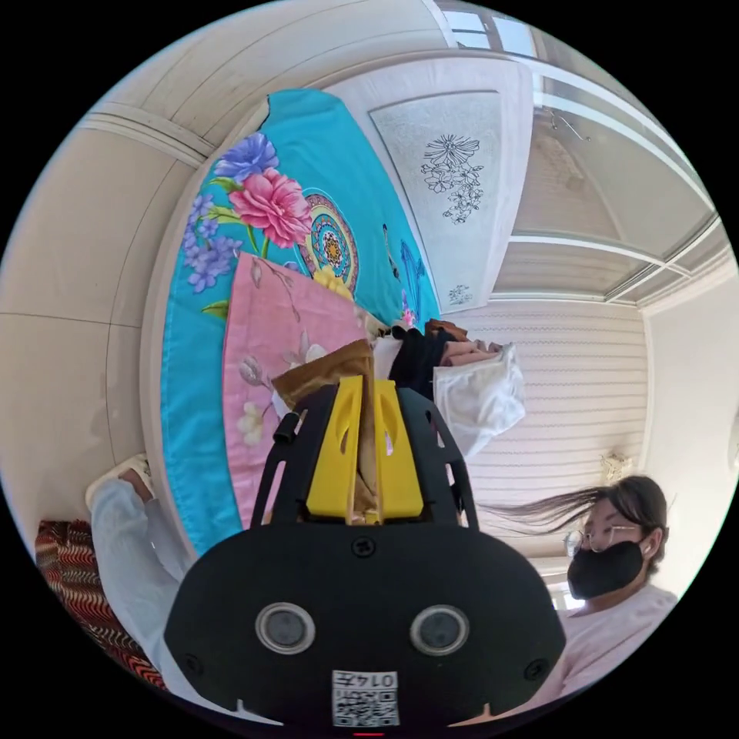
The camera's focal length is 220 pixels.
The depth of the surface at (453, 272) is 1188 mm.
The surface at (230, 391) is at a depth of 186 mm.
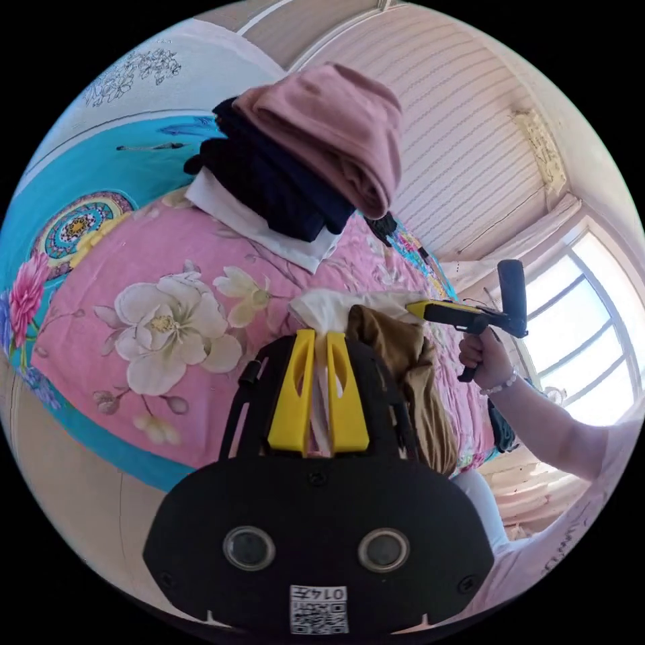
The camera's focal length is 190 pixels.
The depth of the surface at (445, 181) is 1281 mm.
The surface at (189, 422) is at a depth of 126 mm.
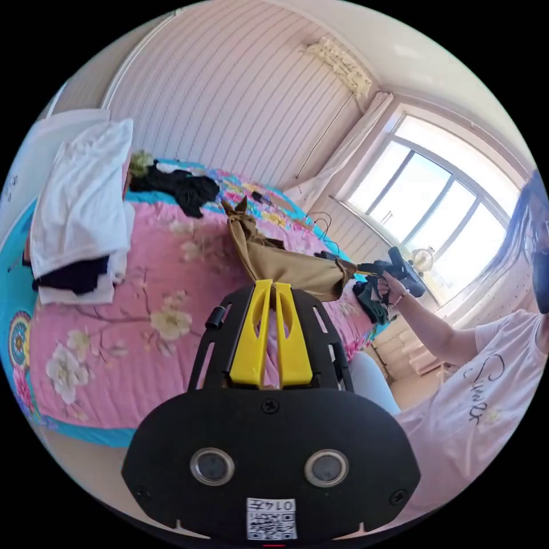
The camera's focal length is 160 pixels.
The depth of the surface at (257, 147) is 1493 mm.
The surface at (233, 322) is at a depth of 84 mm.
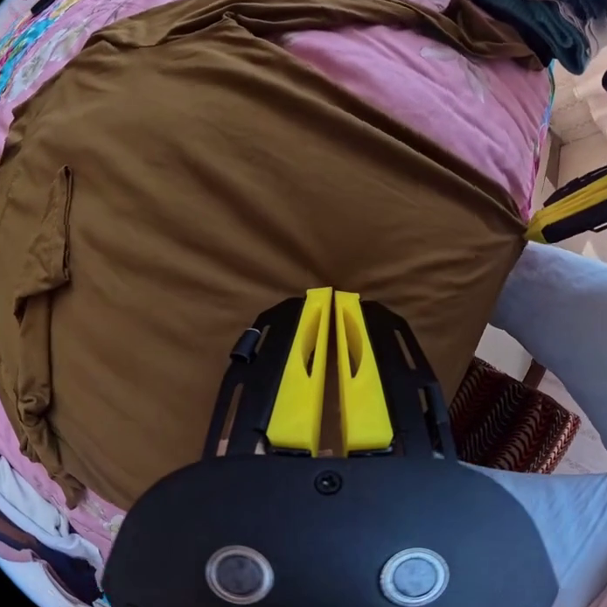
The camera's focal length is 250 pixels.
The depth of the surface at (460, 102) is 156 mm.
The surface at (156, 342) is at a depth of 164 mm.
